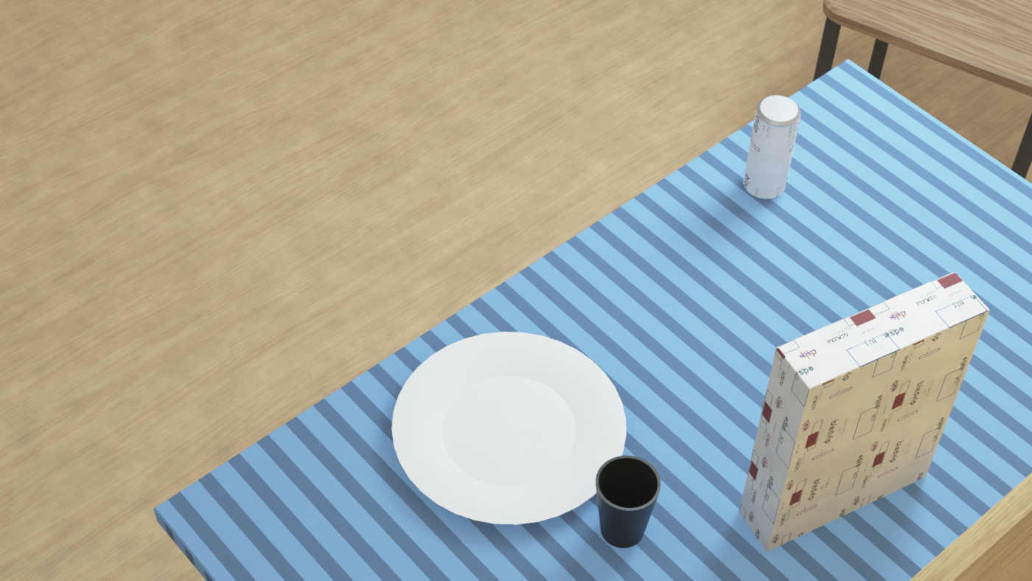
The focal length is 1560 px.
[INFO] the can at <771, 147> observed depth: 1.88 m.
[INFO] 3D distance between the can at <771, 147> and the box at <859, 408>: 0.48 m.
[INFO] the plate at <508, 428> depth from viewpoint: 1.72 m.
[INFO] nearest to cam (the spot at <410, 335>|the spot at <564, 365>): The spot at <564, 365>.
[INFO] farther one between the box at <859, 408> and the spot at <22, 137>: The spot at <22, 137>.
